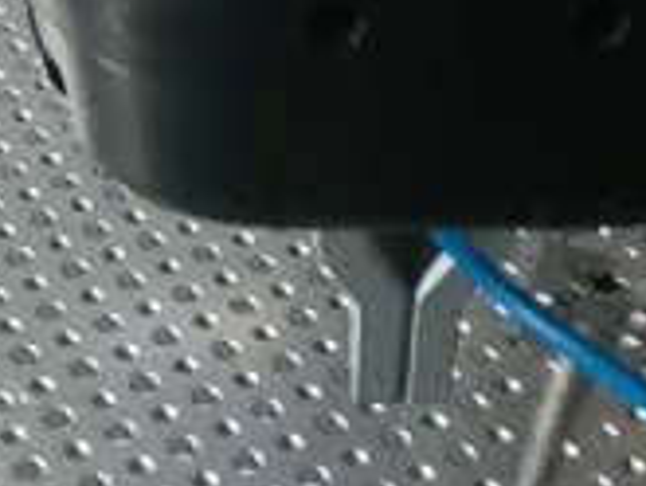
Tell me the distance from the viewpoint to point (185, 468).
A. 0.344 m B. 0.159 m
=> A
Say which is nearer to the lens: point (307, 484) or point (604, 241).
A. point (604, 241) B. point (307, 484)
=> B
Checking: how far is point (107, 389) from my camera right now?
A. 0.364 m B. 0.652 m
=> A
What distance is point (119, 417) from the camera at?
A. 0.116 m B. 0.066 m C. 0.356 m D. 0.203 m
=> C
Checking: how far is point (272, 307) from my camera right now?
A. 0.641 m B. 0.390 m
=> B
